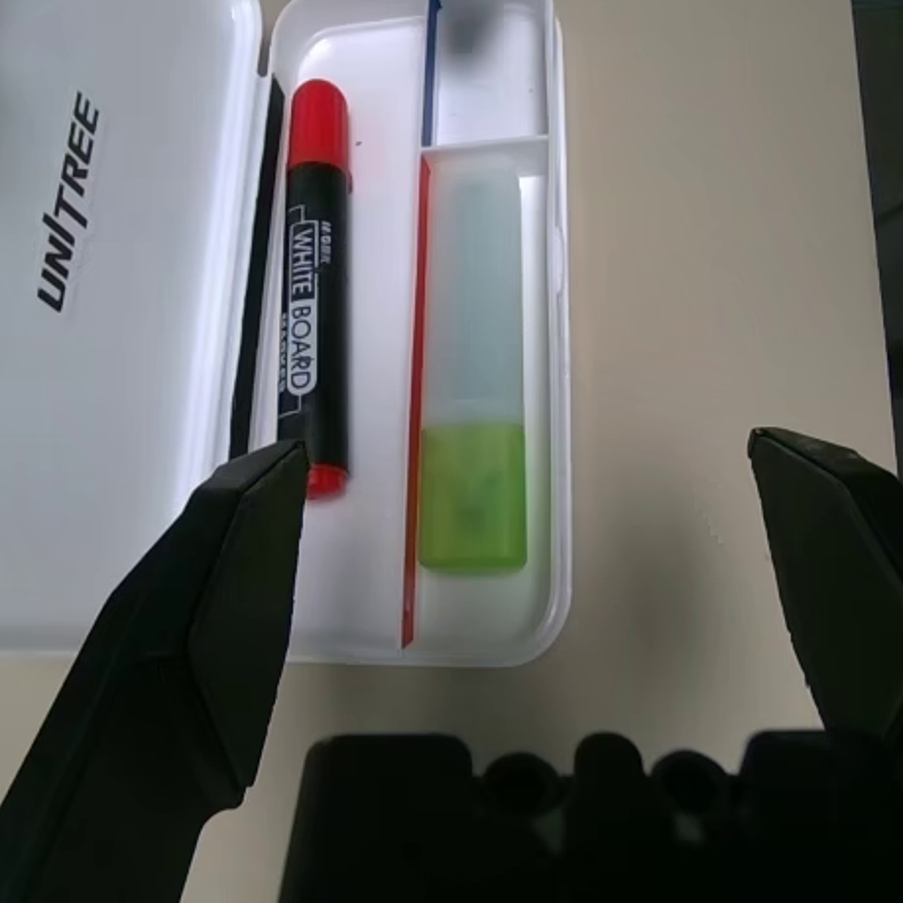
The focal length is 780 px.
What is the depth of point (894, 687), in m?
0.081
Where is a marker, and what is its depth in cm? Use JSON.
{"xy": [317, 209], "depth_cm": 21.2}
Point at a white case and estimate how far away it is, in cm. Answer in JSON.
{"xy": [28, 441], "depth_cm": 16.0}
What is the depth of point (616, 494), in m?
0.190
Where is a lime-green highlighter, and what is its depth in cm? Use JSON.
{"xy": [475, 528], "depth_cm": 18.3}
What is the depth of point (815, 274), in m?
0.198
